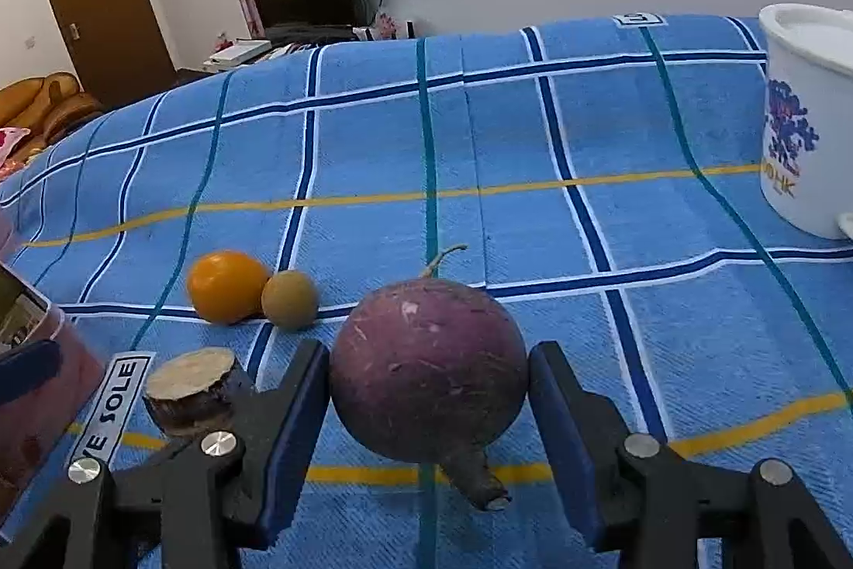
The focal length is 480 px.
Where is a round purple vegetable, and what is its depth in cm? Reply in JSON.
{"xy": [429, 378], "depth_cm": 10.0}
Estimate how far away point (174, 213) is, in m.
0.290
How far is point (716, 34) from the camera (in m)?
0.260
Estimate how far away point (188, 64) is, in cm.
363.7
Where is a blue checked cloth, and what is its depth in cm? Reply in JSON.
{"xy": [693, 285], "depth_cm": 17.4}
